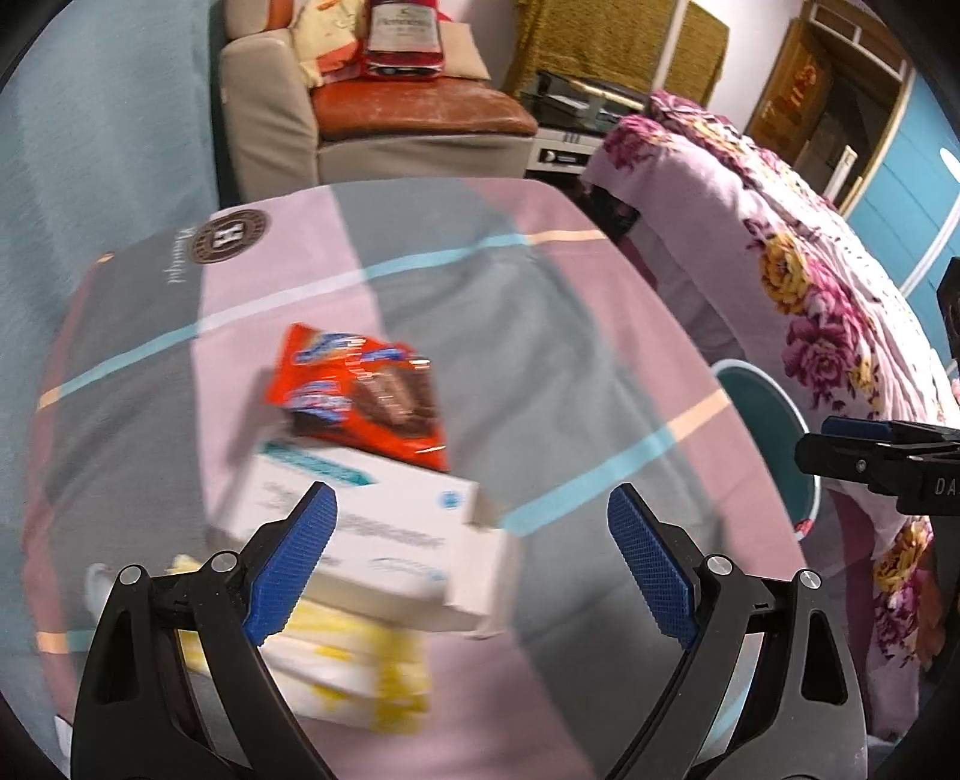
- Camera distance of the red snack wrapper at (354, 391) in centimetres?
- Around 16.2 cm.
- What width must the gripper clear to close on the red snack wrapper at (354, 391) in centimetres?
- Around 5.4 cm.
- Where along the depth axis is the round logo at (225, 236), counting from the camera in centimetres?
- Around 26.8 cm.
- Please compute the straight-line distance between the round logo at (225, 236) and the white box at (418, 554). [centimetres]
- Around 32.2 cm.
